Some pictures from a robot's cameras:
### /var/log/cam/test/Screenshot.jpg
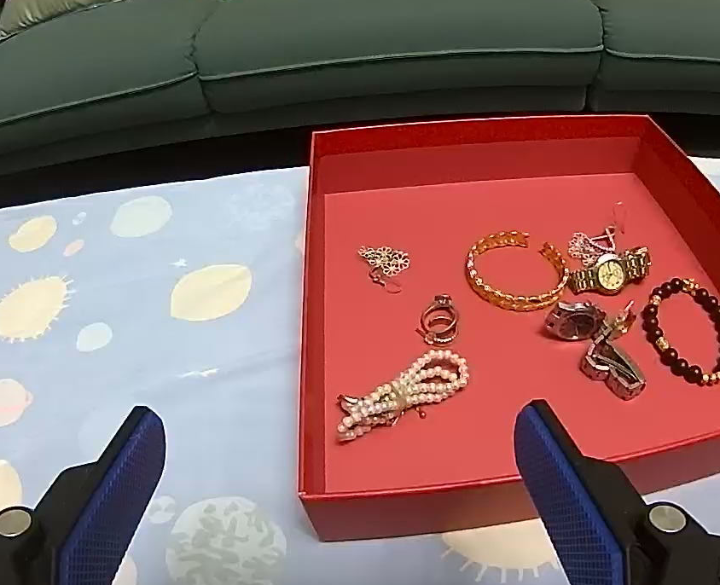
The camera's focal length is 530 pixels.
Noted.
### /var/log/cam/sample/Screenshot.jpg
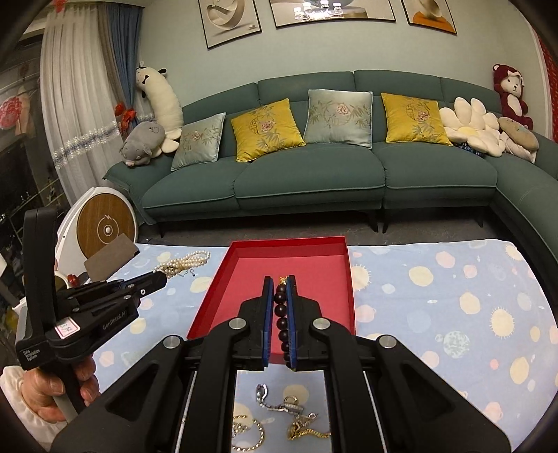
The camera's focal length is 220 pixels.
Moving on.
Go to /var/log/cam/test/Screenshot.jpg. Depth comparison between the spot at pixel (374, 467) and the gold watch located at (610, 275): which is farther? the gold watch located at (610, 275)
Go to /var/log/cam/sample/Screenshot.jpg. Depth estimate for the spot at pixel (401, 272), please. 354 millimeters
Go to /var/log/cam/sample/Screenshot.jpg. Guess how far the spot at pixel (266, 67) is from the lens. 1324 millimeters
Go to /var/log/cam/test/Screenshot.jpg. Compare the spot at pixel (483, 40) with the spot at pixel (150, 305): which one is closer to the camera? the spot at pixel (150, 305)
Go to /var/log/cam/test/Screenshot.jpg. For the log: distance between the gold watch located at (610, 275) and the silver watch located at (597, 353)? 56 millimeters
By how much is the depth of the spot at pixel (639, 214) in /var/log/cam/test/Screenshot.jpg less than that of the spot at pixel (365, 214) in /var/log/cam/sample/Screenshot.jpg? 886 millimeters
